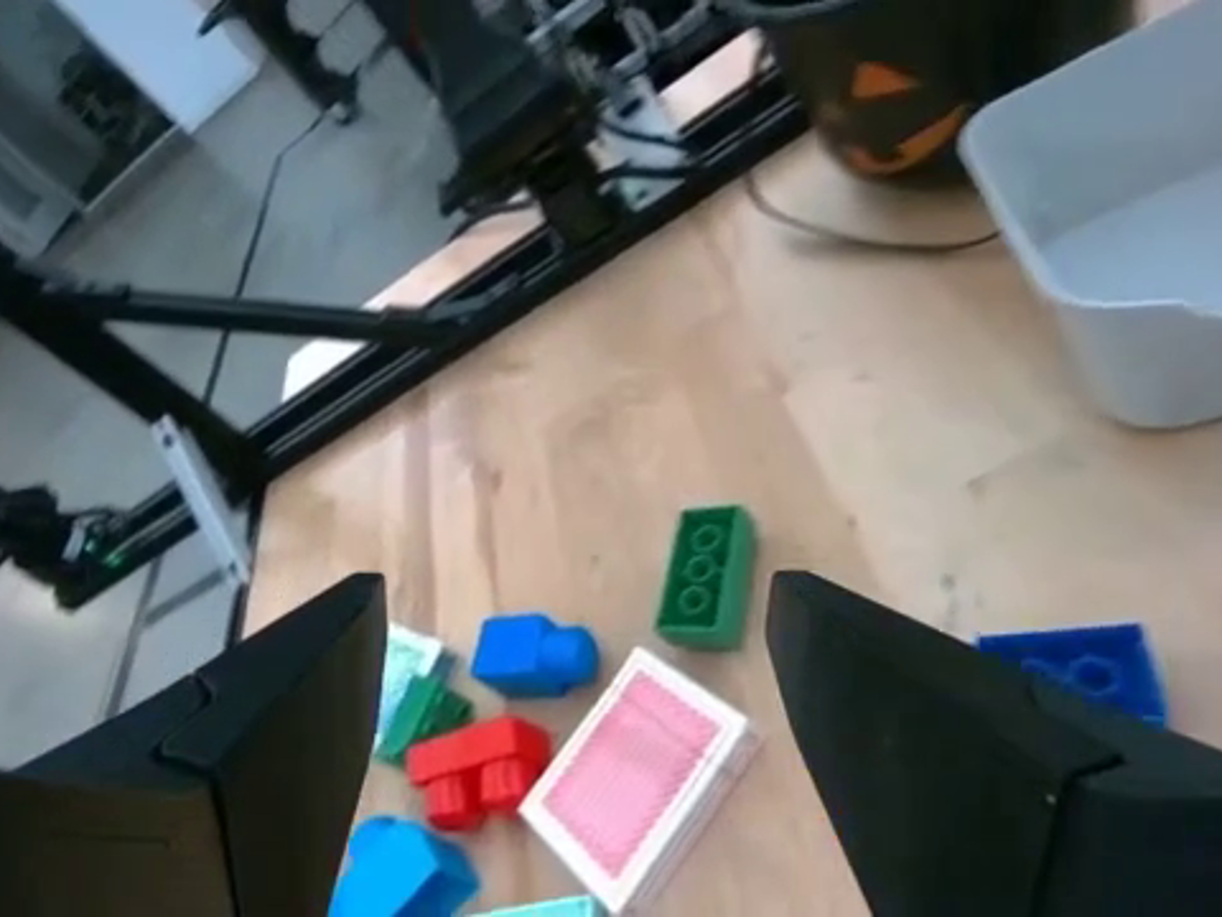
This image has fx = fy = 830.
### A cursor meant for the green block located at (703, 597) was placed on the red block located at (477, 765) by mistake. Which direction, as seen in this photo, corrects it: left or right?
right

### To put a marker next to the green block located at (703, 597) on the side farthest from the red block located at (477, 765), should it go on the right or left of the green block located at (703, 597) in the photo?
right

